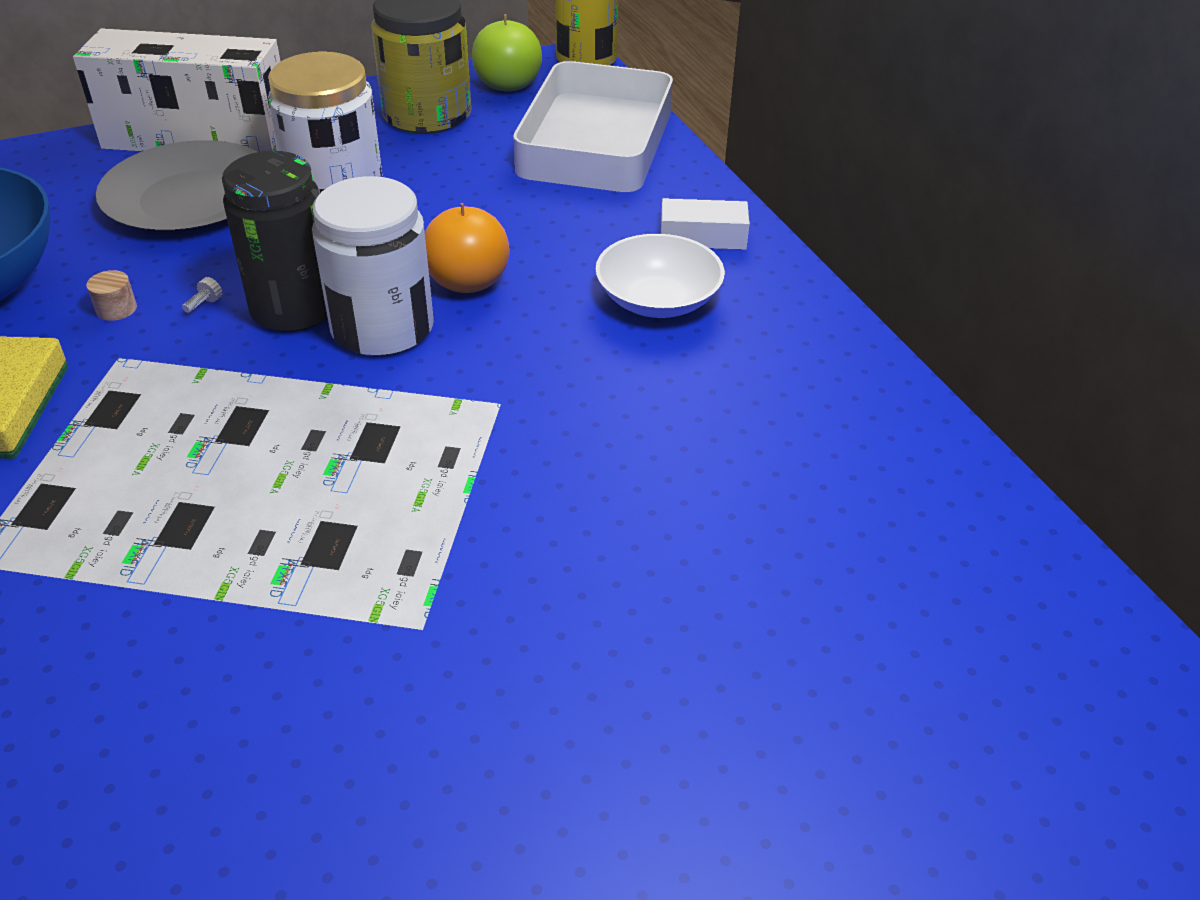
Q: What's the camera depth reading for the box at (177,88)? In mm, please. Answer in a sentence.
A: I'd say 1058 mm.
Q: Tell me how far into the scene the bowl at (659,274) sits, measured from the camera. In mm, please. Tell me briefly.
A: Approximately 965 mm.
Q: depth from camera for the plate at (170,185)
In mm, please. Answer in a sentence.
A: The plate at (170,185) sits about 1057 mm away.
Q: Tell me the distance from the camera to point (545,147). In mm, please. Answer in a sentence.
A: The depth is 1054 mm.
